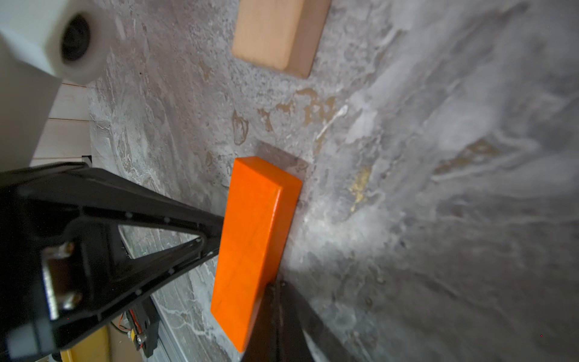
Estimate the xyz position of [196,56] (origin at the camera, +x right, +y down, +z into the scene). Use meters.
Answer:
(-0.048, -0.067, 0.119)

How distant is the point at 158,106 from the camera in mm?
160

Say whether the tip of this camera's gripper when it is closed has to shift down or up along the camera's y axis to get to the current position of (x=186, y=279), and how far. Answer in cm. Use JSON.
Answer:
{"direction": "down", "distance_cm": 2.5}

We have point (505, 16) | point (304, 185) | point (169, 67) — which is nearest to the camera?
point (505, 16)

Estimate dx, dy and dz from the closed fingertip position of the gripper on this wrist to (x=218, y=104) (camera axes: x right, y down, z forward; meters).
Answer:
(-0.033, -0.088, 0.016)

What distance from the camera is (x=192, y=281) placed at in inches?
6.21

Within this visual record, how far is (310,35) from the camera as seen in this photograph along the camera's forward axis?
0.219 ft

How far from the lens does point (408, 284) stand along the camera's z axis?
0.202 ft

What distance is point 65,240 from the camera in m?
0.074

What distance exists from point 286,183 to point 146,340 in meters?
0.271

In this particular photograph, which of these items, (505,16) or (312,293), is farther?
(312,293)

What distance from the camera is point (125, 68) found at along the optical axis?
19.8 cm

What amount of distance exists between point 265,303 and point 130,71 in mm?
224

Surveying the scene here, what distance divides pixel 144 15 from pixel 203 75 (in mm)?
96

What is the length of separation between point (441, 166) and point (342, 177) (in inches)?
1.08

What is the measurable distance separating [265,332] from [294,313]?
1.2 centimetres

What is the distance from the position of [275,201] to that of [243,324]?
5.9cm

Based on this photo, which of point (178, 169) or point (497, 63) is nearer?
point (497, 63)

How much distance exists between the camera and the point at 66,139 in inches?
15.54

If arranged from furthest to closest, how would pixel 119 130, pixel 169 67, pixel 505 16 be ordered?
pixel 119 130 → pixel 169 67 → pixel 505 16

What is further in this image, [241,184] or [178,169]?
[178,169]

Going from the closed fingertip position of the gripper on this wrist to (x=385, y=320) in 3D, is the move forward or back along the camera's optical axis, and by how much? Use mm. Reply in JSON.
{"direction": "back", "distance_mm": 28}

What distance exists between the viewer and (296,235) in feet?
0.286

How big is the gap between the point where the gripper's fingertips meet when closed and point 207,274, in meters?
0.068

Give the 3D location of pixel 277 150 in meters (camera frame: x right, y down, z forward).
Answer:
(0.000, -0.011, 0.089)

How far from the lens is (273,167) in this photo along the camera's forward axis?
86 mm

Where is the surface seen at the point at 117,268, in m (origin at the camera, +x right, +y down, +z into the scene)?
(-0.072, 0.037, 0.090)
